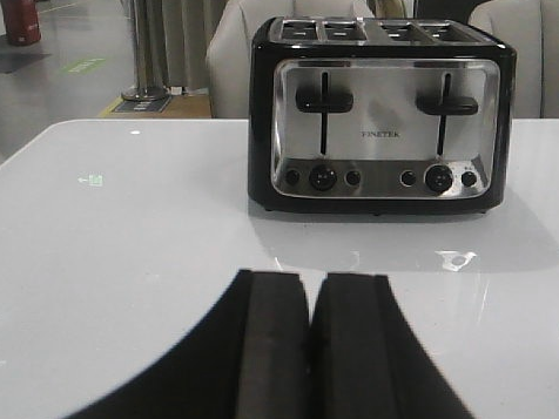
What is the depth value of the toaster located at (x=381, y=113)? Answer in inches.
21 in.
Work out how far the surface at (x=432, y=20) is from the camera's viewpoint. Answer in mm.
699 mm.
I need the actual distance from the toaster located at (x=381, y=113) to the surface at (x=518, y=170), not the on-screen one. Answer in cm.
26 cm.
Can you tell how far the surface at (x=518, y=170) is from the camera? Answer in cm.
70 cm.
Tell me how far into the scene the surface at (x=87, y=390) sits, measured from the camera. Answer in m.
0.37 m.
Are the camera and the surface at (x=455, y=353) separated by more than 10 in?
Yes.
